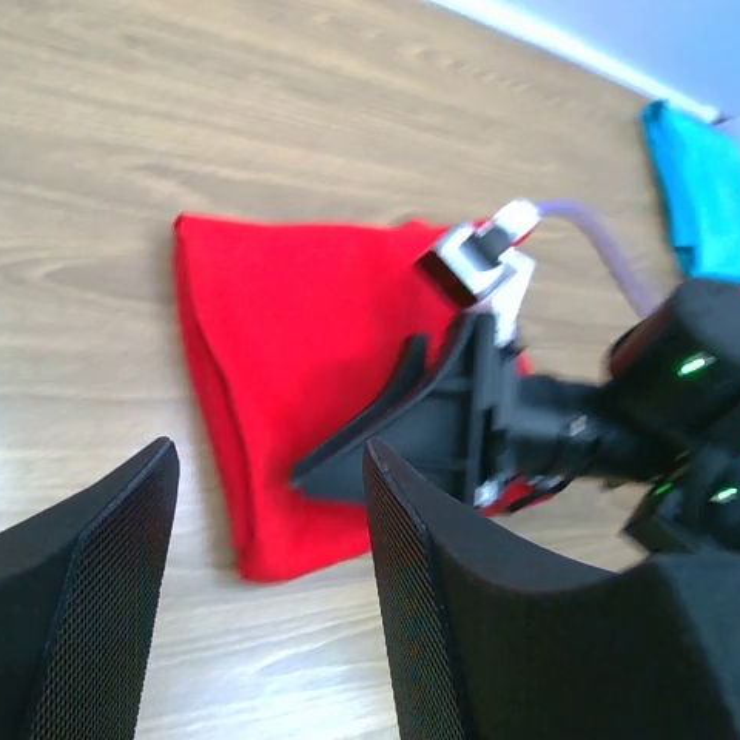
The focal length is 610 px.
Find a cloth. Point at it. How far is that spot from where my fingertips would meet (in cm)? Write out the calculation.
Where the fingertips would meet: pixel (266, 453), depth ≈ 14.9 cm
Cloth: pixel (296, 315), depth ≈ 37.3 cm
Ahead = object depth - fingertip depth = 37.3 - 14.9 = 22.4 cm
Right of the fingertips ≈ 0.9 cm
Down from the fingertips ≈ -5.7 cm
Straight-line distance = √(ahead² + right² + down²) = √(22.4² + 0.9² + (-5.7)²) = 23.1 cm
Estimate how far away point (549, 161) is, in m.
0.558
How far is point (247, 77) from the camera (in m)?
0.417
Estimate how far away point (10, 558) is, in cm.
7.7
